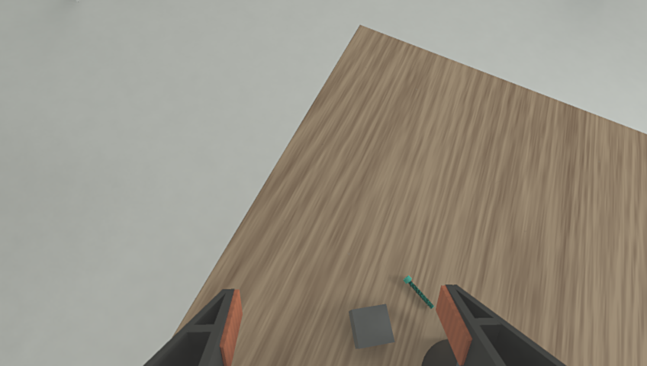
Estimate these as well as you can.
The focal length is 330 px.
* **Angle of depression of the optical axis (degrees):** 63°
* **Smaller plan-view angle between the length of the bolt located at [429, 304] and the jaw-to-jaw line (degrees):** 51°
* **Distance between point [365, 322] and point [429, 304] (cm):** 8.3 cm
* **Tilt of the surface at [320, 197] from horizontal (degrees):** 0°
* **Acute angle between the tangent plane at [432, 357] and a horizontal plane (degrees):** 90°
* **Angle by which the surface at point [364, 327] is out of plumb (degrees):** 90°
